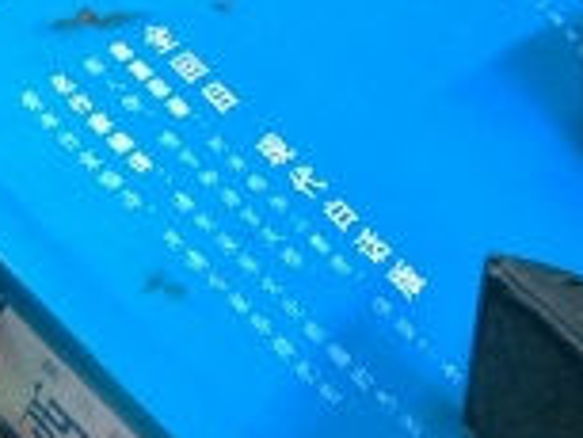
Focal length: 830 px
Prompt: Of the spot at pixel (x=20, y=78) and the spot at pixel (x=542, y=123), which has the smaller depth?
Response: The spot at pixel (x=20, y=78).

Prompt: Of the spot at pixel (x=539, y=5) and the spot at pixel (x=89, y=264), which has the smaller depth?
Response: The spot at pixel (x=89, y=264).

Prompt: Of the spot at pixel (x=550, y=17) and the spot at pixel (x=51, y=276), which has the smaller depth?
Response: The spot at pixel (x=51, y=276).

Prompt: At what distance from the camera does the spot at pixel (x=360, y=428) appear?
Response: 0.104 m.

Prompt: Estimate, in the real 3D scene, the distance from the spot at pixel (x=539, y=5) to the spot at pixel (x=360, y=428).
Response: 0.097 m.

